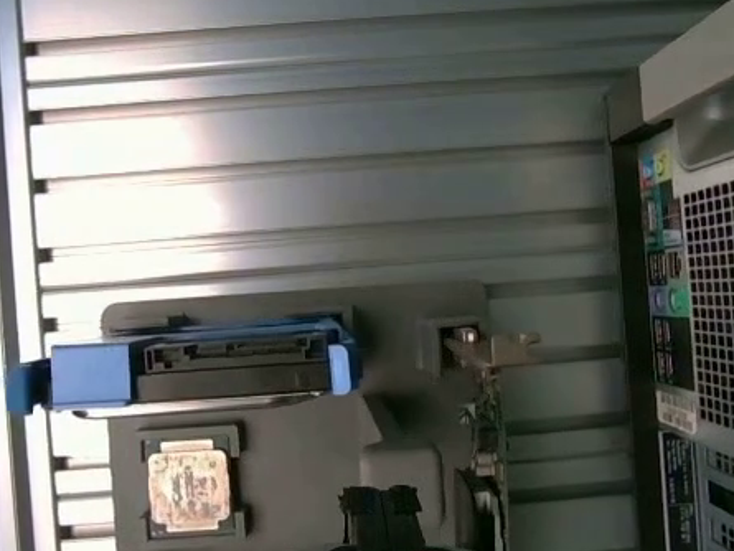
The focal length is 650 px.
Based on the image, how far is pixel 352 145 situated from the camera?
1.231ft

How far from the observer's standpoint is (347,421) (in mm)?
363

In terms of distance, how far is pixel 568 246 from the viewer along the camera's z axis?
381 millimetres

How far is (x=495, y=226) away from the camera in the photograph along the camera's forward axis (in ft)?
1.244

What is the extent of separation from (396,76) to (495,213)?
97 mm

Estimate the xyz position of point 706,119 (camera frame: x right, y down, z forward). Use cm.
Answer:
(15.6, -7.2, 30.6)

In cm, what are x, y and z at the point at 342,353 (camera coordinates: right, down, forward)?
(-0.8, 2.5, 20.7)

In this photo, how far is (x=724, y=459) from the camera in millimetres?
338

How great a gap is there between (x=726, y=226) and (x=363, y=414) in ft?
0.625

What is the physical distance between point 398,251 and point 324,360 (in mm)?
168

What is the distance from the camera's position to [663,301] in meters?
0.350

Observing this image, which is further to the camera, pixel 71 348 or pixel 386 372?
pixel 386 372

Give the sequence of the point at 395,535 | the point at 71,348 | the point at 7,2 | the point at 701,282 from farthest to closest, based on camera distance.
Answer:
1. the point at 7,2
2. the point at 701,282
3. the point at 71,348
4. the point at 395,535

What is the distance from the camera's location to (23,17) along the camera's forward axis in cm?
36.5

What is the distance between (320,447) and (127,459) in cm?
10.8

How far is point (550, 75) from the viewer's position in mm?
383

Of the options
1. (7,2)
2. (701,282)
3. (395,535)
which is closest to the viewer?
(395,535)

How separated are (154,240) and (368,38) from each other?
0.556 feet

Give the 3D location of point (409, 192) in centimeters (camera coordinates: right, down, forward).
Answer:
(2.4, -4.8, 37.7)

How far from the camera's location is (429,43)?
14.95 inches

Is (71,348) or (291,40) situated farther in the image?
(291,40)

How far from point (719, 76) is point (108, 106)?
30.8 cm

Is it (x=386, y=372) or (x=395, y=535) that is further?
(x=386, y=372)
